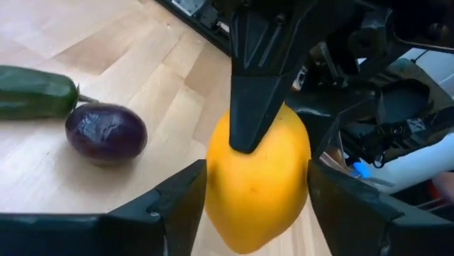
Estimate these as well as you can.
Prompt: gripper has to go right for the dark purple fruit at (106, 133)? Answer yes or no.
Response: No

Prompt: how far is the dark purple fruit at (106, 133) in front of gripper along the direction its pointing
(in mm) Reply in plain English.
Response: Along the gripper's pointing direction, the dark purple fruit at (106, 133) lies ahead of the fingertips by 82 mm.

